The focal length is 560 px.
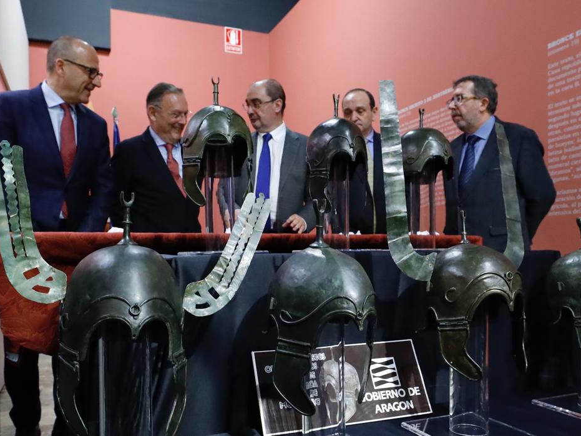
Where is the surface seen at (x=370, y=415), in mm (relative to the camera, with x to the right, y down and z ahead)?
(310, 767, 2176)

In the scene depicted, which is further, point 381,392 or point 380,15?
point 380,15

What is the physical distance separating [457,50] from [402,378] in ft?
12.1

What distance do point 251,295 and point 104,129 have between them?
1.71m

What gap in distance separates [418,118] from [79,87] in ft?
11.3

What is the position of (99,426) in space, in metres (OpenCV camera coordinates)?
(-0.60, 0.66, 1.78)

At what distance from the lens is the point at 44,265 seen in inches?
67.7

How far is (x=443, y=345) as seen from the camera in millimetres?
1962

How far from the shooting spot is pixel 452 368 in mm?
2074

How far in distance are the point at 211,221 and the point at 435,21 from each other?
12.8 ft

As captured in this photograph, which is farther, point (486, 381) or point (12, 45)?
point (12, 45)

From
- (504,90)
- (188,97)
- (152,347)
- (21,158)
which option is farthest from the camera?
(188,97)

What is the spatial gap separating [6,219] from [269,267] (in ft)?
3.08

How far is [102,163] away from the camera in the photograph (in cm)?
326

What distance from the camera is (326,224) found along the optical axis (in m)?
2.60

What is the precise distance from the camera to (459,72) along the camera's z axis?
5.08 metres

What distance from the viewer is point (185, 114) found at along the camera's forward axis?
13.6 feet

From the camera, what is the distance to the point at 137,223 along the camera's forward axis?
346cm

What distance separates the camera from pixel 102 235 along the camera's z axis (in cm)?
222

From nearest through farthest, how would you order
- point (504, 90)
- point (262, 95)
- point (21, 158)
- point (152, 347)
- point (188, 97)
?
point (21, 158)
point (152, 347)
point (262, 95)
point (504, 90)
point (188, 97)

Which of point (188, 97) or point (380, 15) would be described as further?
point (188, 97)

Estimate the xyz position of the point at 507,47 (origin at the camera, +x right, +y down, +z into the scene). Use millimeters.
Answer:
(1765, -1382, 4544)

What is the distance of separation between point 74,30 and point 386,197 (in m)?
7.36
